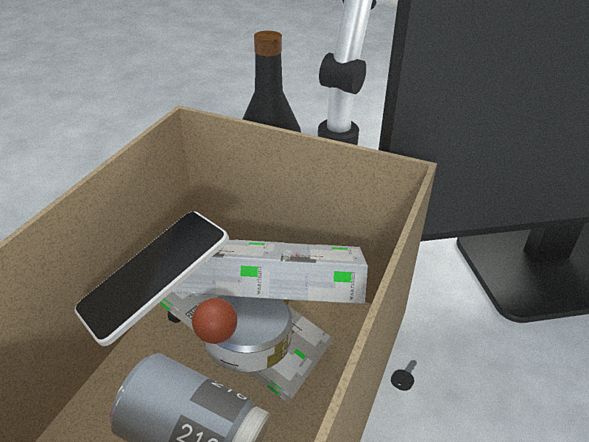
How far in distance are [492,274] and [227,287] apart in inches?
15.12

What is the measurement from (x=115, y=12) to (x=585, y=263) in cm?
136.3

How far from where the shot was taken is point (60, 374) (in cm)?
54.3

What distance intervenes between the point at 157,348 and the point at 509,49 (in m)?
0.489

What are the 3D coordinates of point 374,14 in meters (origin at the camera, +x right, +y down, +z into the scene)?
(0.229, -0.593, 1.552)

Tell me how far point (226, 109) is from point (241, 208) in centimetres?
46.7

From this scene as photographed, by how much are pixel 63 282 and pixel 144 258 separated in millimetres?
83

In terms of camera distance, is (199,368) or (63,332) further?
(199,368)

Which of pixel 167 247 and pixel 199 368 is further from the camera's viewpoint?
pixel 199 368

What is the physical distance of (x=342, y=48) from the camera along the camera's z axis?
0.873 meters

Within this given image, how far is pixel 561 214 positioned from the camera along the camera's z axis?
26.43 inches

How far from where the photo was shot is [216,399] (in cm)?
41.7

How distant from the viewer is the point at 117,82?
1177 mm

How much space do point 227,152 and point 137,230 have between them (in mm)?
135

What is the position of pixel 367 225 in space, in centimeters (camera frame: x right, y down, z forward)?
(8.2, 0.5, 61.0)

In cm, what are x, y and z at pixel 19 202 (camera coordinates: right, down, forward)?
(-42.5, -2.8, 83.7)

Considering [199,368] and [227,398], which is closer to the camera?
[227,398]

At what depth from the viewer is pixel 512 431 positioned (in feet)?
1.812

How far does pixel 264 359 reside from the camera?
49.1 centimetres

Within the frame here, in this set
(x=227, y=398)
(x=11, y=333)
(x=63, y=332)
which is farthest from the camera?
(x=63, y=332)

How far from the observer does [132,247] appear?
60.4 centimetres

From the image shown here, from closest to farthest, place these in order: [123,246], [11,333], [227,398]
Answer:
[227,398]
[11,333]
[123,246]

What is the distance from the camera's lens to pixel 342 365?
1.995 ft
